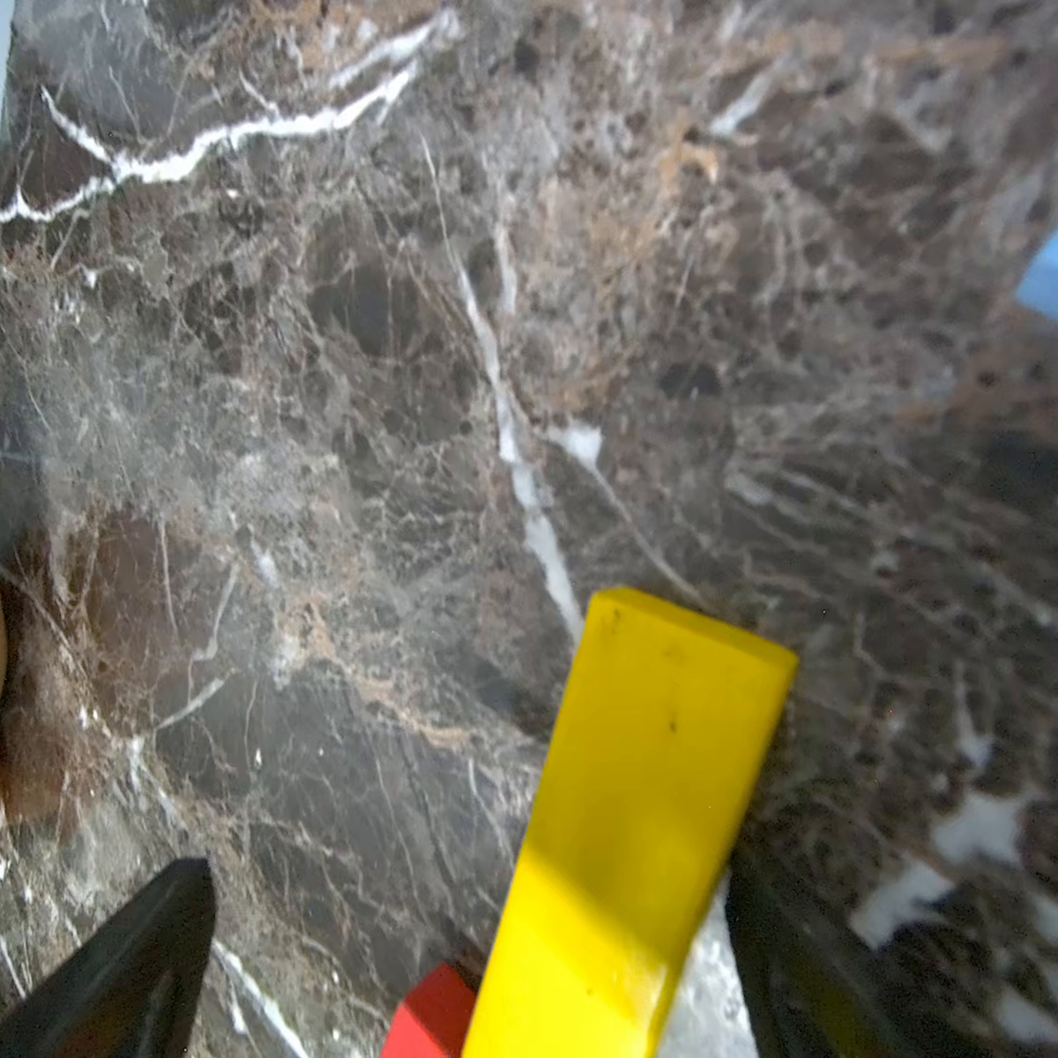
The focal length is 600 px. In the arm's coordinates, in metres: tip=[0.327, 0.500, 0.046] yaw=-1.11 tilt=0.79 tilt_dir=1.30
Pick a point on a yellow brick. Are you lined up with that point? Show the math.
Yellow brick: pixel (633, 805)
Where the gripper would land, going straight down: (510, 851)
Offset right in the image ≈ 0.022 m
Offset up in the image ≈ 0.013 m
Image right, in the arm's axes = (cos(yaw), sin(yaw)) = (cos(-1.11), sin(-1.11)) = (0.445, -0.896)
Image up, in the arm's axes = (-sin(yaw), cos(yaw)) = (0.896, 0.445)
Move = offset right × image right + offset up × image up = 0.022 × (0.445, -0.896) + 0.013 × (0.896, 0.445) = (0.021, -0.014) m
Goal = tip + move = (0.327, 0.500) + (0.021, -0.014) = (0.348, 0.486) m
Length of the move = √(0.021² + (-0.014)²) = 0.025 m
Lined up (within 0.02 m)? 0.025 ≥ 0.02, so no
